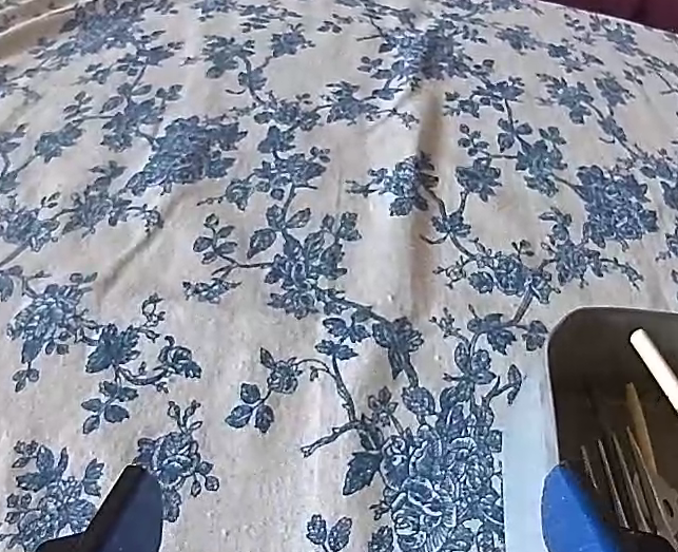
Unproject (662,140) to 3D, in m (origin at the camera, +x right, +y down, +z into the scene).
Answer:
(0.215, -0.092, 0.388)

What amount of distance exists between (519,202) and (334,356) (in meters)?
0.140

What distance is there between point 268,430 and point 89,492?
0.221 feet

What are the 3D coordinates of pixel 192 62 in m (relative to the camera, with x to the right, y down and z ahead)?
(-0.095, -0.138, 0.396)

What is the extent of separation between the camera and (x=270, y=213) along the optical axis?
0.302 meters

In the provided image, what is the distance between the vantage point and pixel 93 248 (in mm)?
278

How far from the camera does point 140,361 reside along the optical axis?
240mm

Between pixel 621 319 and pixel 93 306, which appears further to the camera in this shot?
pixel 93 306

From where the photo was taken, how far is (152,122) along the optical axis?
34.5 cm

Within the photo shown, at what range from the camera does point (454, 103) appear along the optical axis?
0.384 m

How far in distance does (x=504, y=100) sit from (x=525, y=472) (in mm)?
275

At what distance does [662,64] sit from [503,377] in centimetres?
37.3

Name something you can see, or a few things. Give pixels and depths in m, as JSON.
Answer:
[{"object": "table", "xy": [251, 223], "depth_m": 0.296}]

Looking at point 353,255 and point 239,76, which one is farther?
point 239,76

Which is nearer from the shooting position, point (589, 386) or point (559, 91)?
point (589, 386)

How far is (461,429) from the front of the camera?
0.232 m

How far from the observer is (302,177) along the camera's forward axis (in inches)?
12.61

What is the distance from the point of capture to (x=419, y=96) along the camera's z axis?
0.381 m
